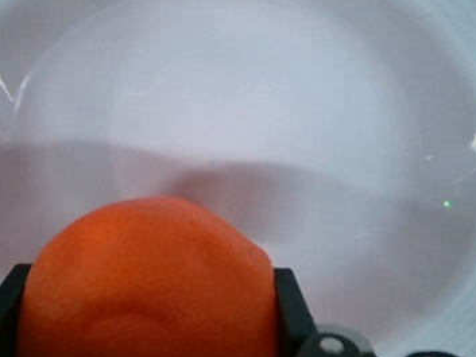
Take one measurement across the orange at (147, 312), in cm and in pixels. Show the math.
Real size ≈ 6.1 cm
Edges: (20, 312), (275, 312)
Size in the image = 275 - 20 = 255 px
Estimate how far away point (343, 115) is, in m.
0.16
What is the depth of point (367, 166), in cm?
16.3
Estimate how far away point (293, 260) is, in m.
0.18
